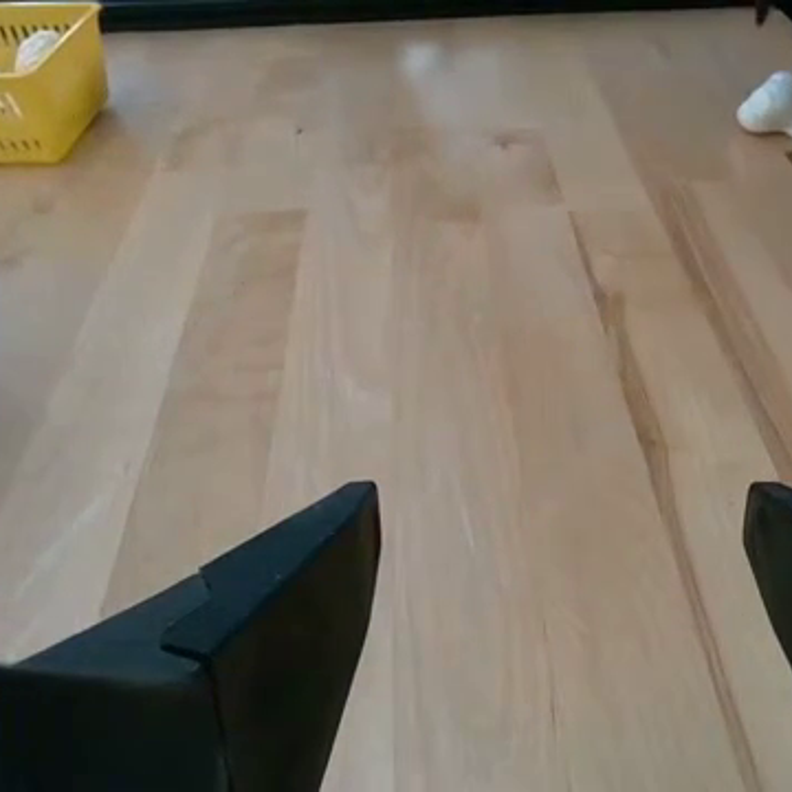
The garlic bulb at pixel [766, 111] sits 0.41 m from the gripper's fingertips.
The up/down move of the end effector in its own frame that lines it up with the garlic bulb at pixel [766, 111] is 0.08 m up.
